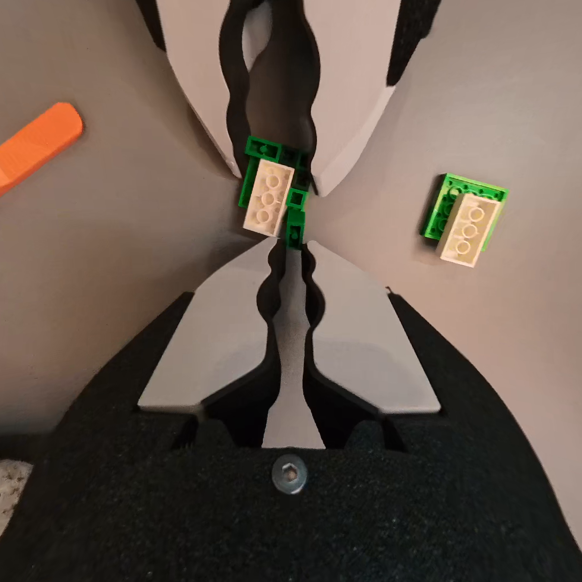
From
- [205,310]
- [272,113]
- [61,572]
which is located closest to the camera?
[61,572]

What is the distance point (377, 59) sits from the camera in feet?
0.262

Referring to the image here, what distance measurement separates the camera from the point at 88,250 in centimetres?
15.9

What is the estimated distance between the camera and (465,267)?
0.527ft

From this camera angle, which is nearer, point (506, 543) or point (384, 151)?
point (506, 543)

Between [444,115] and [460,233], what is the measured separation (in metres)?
0.058

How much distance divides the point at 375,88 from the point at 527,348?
0.169 meters

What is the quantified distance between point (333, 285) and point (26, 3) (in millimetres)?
185

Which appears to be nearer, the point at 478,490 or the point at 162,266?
the point at 478,490

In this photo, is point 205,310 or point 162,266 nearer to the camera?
point 205,310

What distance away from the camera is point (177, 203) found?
0.495ft

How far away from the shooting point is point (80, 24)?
12.6 centimetres

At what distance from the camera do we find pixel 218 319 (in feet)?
0.282

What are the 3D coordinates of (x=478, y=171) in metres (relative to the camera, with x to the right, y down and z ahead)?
(0.094, -0.061, 0.145)

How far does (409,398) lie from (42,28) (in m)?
0.208

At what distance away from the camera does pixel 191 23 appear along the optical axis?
87 millimetres

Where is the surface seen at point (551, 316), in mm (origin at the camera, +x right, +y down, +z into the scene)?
(145, 13, 169)

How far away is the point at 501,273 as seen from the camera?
0.529ft

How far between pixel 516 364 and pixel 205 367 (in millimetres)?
185

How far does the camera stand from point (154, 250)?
0.521 feet

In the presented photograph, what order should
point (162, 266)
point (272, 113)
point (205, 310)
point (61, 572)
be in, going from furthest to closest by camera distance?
1. point (162, 266)
2. point (272, 113)
3. point (205, 310)
4. point (61, 572)

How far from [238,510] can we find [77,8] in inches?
7.78

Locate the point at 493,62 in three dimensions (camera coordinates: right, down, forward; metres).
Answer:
(0.094, -0.107, 0.129)
